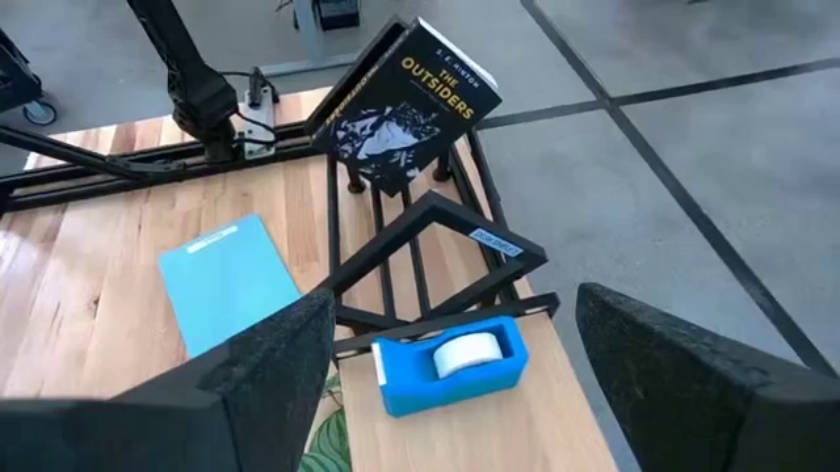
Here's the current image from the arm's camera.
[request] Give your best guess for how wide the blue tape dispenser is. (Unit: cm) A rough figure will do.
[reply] around 6 centimetres
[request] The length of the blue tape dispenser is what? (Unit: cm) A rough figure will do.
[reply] around 12 centimetres
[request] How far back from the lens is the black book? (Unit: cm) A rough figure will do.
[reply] around 51 centimetres
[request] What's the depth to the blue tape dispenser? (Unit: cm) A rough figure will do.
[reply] around 34 centimetres
